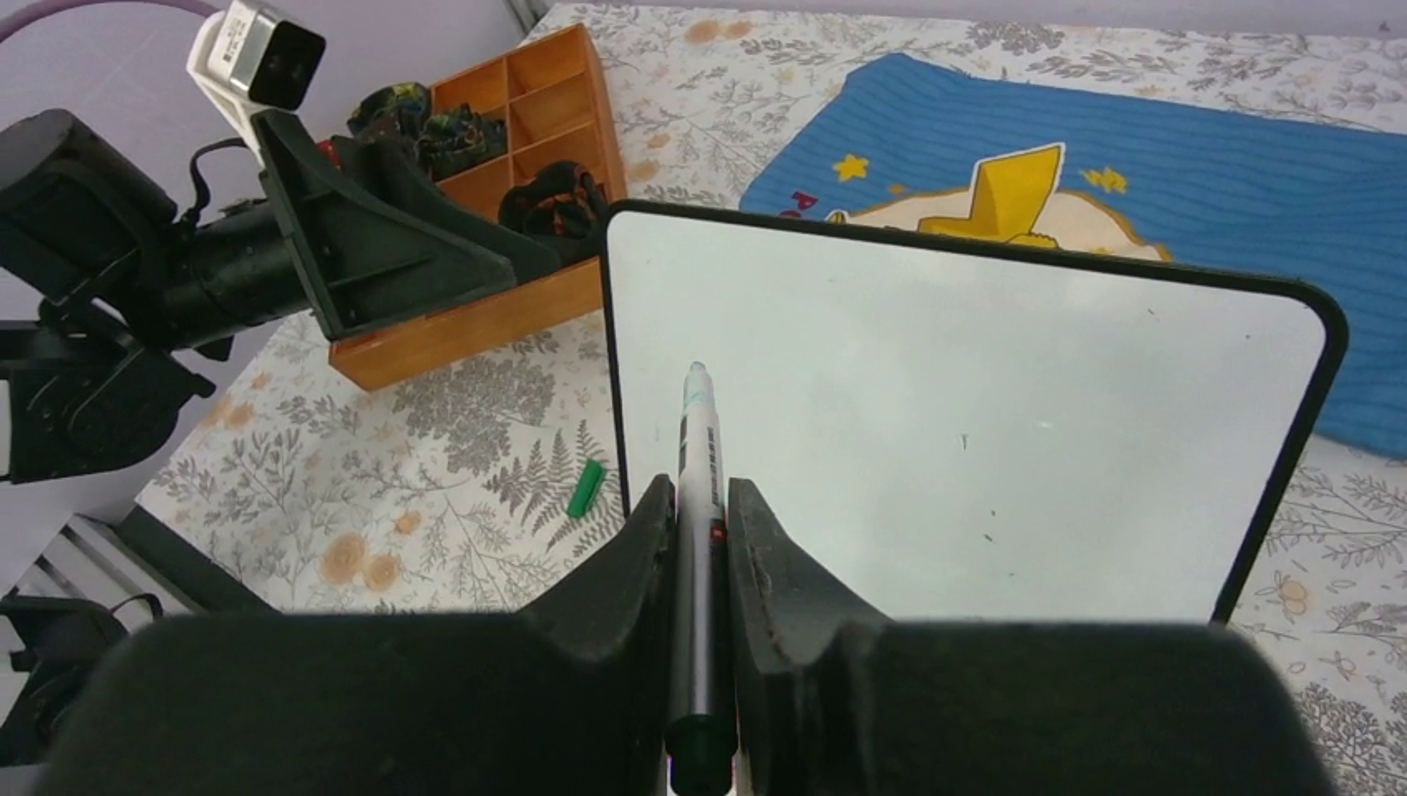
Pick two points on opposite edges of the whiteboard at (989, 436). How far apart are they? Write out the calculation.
Physical size ≈ 29.5 cm
Endpoints: (615, 390), (1289, 473)
Size in pixels = sqrt((1289 - 615)^2 + (473 - 390)^2) = 679 px
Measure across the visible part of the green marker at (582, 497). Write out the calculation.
Physical size ≈ 4.1 cm
Endpoints: (573, 518), (598, 464)
Size in pixels = sqrt((598 - 573)^2 + (518 - 464)^2) = 60 px
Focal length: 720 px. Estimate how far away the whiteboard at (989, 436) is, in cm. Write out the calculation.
Depth = focal length * physical size / size in pixels = 720 * 29.5 / 679 = 31.3 cm
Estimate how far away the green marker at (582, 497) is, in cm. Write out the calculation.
Depth = focal length * physical size / size in pixels = 720 * 4.1 / 60 = 49.2 cm
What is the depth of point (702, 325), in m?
0.35
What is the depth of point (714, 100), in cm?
67.8
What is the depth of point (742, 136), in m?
0.64
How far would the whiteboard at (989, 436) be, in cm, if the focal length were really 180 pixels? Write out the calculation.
Depth = focal length * physical size / size in pixels = 180 * 29.5 / 679 = 7.8 cm
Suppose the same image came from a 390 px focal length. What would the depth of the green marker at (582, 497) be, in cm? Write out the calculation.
Depth = focal length * physical size / size in pixels = 390 * 4.1 / 60 = 26.6 cm
